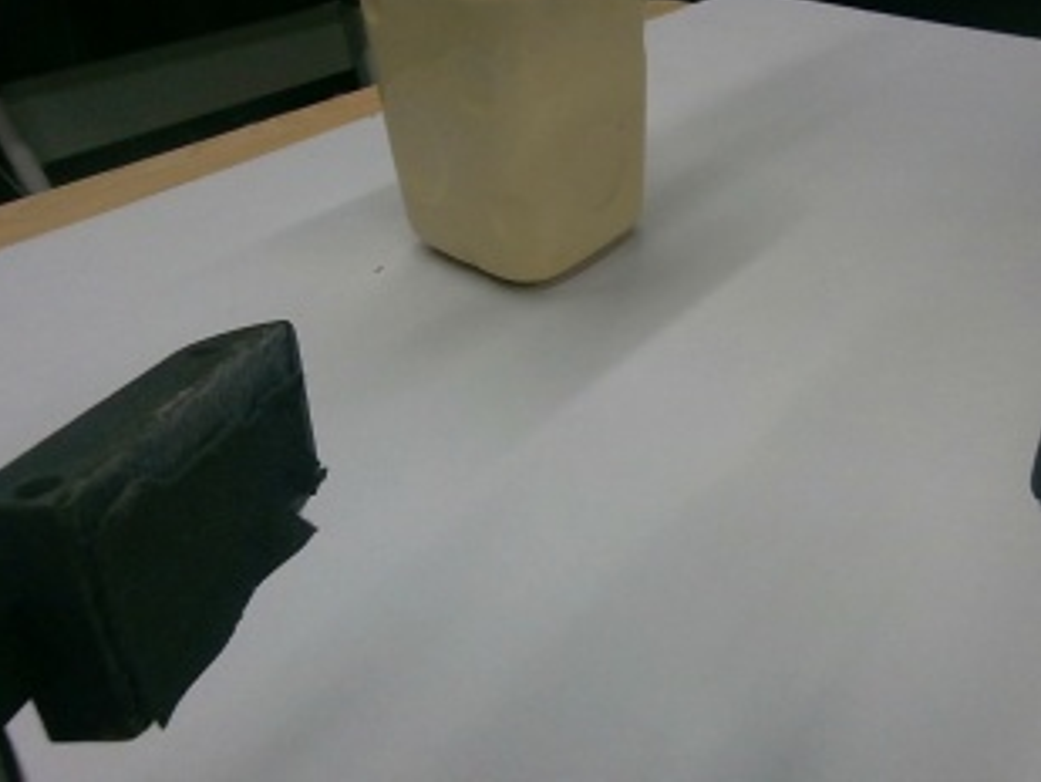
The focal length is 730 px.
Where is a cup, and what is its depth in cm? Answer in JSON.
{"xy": [510, 116], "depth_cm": 23.7}
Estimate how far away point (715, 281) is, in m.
0.293
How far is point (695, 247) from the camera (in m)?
0.313
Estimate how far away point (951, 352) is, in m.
0.259
